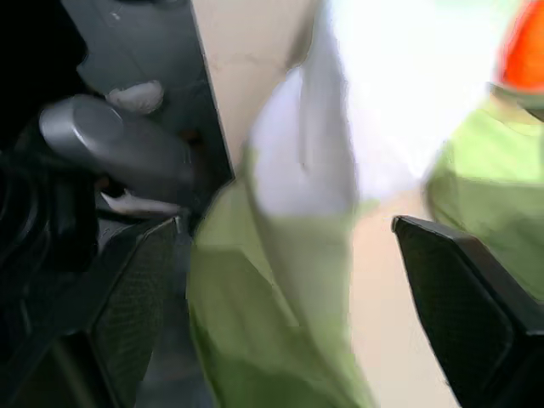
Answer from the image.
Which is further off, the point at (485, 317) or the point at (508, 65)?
It's the point at (508, 65).
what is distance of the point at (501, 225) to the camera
Roughly 0.180 m.
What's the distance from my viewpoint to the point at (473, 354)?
0.067 m from the camera.
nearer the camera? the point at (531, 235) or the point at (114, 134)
The point at (531, 235) is nearer.
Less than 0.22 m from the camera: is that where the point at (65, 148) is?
no
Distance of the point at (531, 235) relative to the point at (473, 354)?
It's about 0.144 m.
